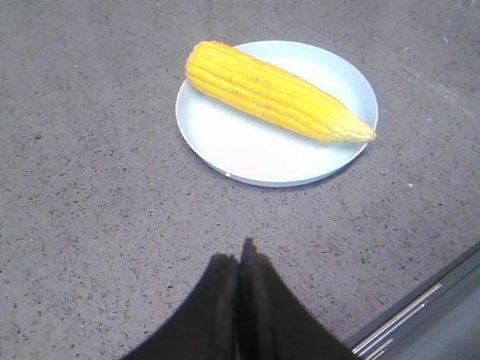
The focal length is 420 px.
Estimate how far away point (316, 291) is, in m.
0.301
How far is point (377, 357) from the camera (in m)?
0.274
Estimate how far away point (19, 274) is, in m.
0.315
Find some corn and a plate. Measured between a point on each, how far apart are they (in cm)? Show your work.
Corn: pixel (224, 72), depth ≈ 37.1 cm
Plate: pixel (251, 150), depth ≈ 37.4 cm
Gap in the image plane ≈ 7.2 cm
Depth gap = 37.4 − 37.1 = 0.3 cm
Total distance = √(gap in the image plane² + depth gap²) = √(7.2² + 0.3²) = 7.2 cm
